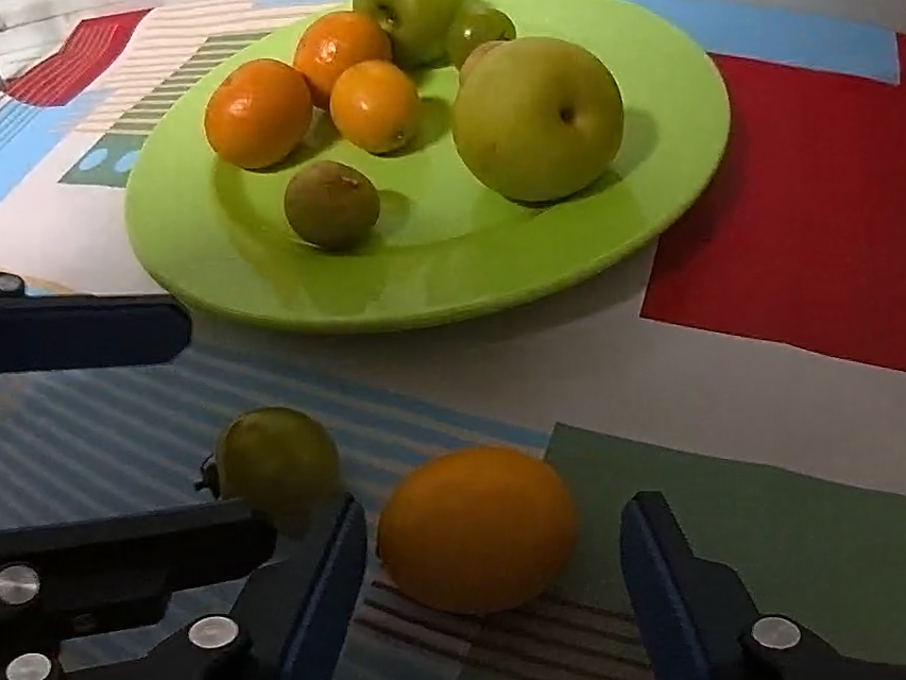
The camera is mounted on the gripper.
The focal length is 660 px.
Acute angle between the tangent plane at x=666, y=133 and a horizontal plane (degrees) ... 13
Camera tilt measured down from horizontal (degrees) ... 51
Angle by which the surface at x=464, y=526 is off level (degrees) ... 19
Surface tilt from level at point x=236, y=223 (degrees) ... 24
